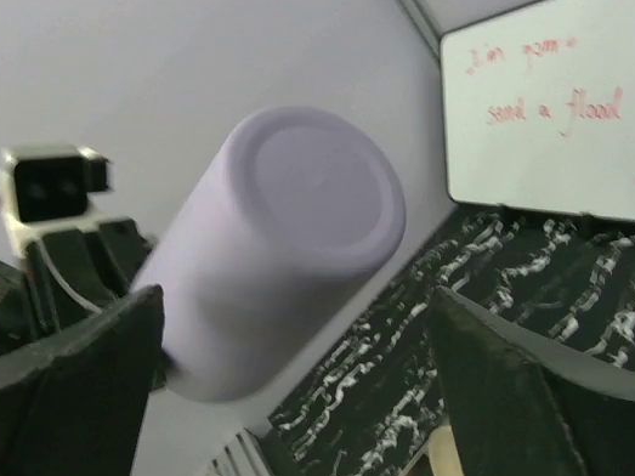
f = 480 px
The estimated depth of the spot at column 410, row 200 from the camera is 89 centimetres.
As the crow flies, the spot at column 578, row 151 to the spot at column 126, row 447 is 68 centimetres.
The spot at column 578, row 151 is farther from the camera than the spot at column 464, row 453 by 53 centimetres.
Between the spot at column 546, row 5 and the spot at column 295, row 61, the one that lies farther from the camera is the spot at column 295, row 61.
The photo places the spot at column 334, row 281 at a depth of 13 centimetres.
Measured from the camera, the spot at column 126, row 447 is 12 centimetres away.
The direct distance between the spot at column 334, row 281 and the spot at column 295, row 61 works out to 69 centimetres.
